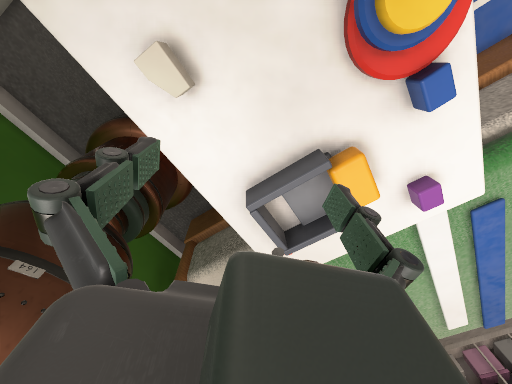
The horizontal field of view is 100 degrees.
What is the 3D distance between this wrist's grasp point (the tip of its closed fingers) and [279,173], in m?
0.179

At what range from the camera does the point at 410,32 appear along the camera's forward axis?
0.229m

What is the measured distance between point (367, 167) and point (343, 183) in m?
0.039

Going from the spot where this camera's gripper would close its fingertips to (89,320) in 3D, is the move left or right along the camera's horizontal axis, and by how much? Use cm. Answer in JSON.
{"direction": "left", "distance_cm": 2.4}

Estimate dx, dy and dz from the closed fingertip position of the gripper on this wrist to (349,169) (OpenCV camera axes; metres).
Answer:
(0.140, -0.020, 0.135)

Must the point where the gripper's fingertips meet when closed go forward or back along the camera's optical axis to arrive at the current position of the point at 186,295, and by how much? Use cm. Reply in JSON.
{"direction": "back", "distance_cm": 12.2}

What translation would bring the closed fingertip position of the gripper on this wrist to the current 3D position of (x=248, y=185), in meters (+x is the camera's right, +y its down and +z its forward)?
(-0.007, 0.002, 0.193)

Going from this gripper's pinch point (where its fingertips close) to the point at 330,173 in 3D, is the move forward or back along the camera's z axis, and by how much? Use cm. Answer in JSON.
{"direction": "forward", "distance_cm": 14.3}

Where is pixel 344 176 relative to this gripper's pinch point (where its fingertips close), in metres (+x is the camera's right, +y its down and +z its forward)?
(0.135, -0.010, 0.141)

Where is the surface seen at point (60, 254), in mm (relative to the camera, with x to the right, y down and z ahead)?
(-68, 22, 74)

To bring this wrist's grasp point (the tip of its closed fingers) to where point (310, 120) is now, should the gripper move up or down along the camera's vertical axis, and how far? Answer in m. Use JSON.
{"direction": "up", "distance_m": 0.092}

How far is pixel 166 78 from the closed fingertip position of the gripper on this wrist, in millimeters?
171

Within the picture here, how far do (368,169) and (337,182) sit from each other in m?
0.046

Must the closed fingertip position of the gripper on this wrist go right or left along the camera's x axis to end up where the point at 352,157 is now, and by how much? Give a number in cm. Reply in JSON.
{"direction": "right", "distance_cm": 14.3}

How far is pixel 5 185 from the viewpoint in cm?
86.5

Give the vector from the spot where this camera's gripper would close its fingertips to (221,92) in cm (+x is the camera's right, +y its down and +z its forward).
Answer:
(-4.1, -12.1, 11.6)

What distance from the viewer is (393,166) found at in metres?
0.358

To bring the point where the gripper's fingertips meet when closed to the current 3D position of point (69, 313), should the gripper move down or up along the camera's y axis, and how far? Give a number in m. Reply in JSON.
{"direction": "down", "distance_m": 0.034}

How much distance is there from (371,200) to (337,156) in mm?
90

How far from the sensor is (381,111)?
31.1 cm
